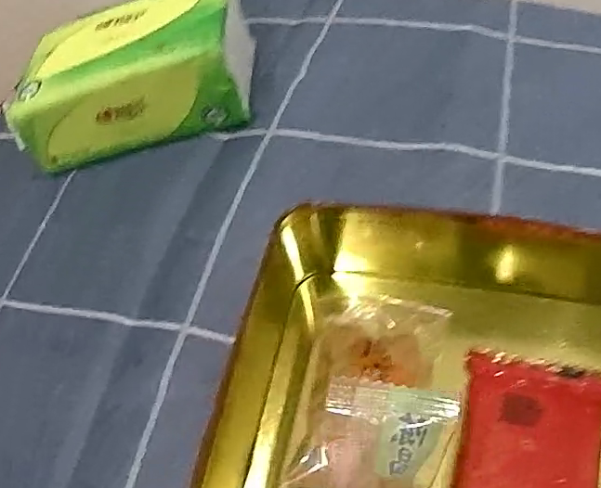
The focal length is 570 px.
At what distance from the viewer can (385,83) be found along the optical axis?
0.332 meters

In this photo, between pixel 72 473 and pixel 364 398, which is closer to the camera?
pixel 364 398

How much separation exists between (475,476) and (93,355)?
17.8cm

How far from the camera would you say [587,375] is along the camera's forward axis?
199 millimetres

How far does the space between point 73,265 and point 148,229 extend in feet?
0.148

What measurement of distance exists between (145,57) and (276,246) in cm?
14.9

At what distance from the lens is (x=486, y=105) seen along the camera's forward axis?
0.309 m

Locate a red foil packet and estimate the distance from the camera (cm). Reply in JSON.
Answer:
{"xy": [527, 474], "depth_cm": 16.5}

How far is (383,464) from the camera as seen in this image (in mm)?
113

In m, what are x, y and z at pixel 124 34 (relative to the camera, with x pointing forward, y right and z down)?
(0.306, -0.102, -0.124)

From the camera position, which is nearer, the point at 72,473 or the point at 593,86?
the point at 72,473

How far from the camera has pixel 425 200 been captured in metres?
0.271

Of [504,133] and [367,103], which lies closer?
[504,133]

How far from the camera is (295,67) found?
35.7cm

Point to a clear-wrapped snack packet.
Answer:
[378, 455]

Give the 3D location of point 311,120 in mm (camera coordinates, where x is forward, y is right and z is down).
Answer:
(321, 5, -71)

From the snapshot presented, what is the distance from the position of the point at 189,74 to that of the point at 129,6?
0.085 m

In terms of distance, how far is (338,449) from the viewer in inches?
4.56

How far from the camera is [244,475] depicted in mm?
193
